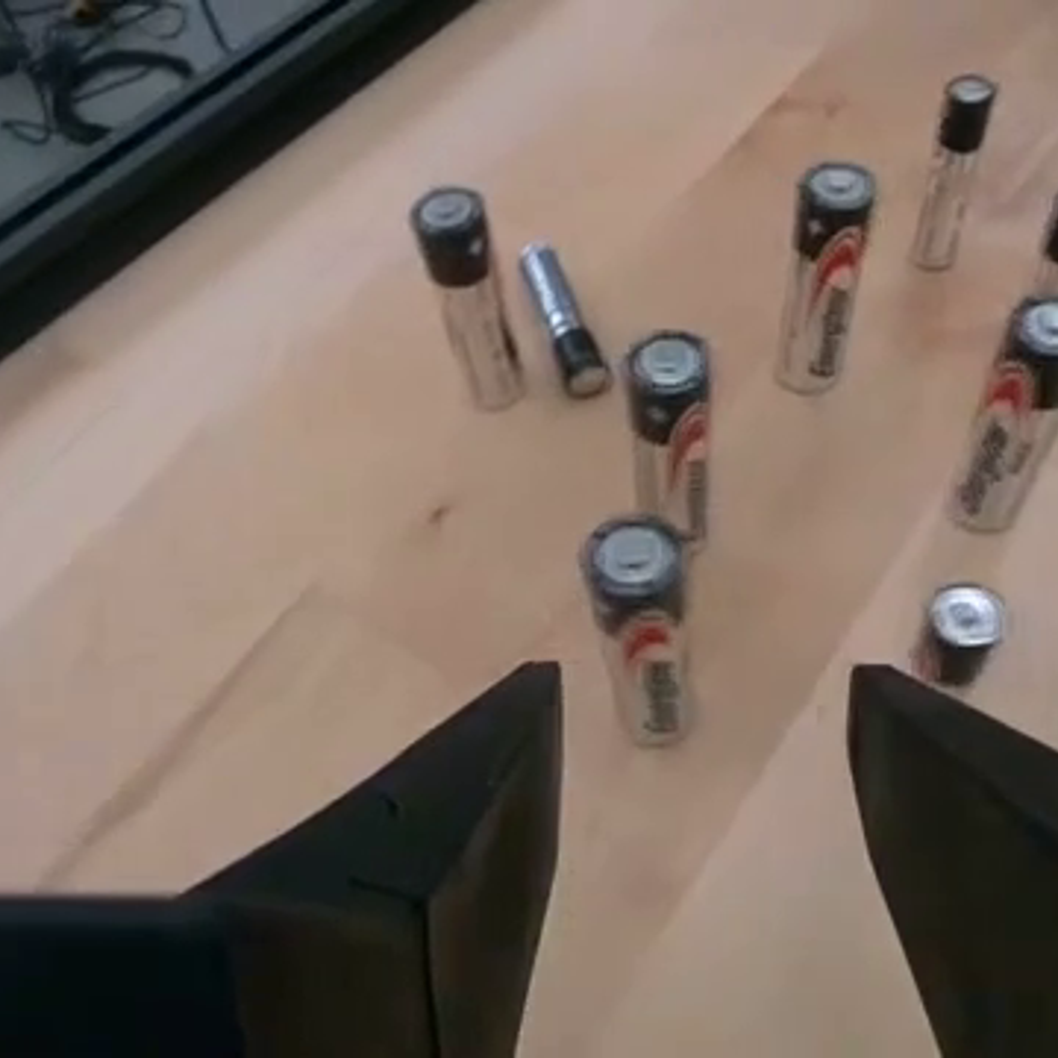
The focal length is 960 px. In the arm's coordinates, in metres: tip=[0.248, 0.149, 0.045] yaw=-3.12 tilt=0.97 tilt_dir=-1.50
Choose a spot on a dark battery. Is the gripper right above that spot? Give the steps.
Dark battery: at (836, 186)
Where the gripper would land: (726, 848)
Offset right in the picture ≈ 0.024 m
Offset up in the picture ≈ 0.100 m
Picture right, in the arm's axes = (cos(yaw), sin(yaw)) = (cos(-3.12), sin(-3.12)) = (-1.000, -0.022)
Picture up, in the arm's axes = (-sin(yaw), cos(yaw)) = (0.022, -1.000)
Move = offset right × picture right + offset up × picture up = 0.024 × (-1.000, -0.022) + 0.100 × (0.022, -1.000) = (-0.022, -0.101) m
Target = tip + move = (0.248, 0.149) + (-0.022, -0.101) = (0.226, 0.048) m
Distance to move = √((-0.022)² + (-0.101)²) = 0.103 m
Lined up (within 0.02 m)? 0.103 ≥ 0.02, so no
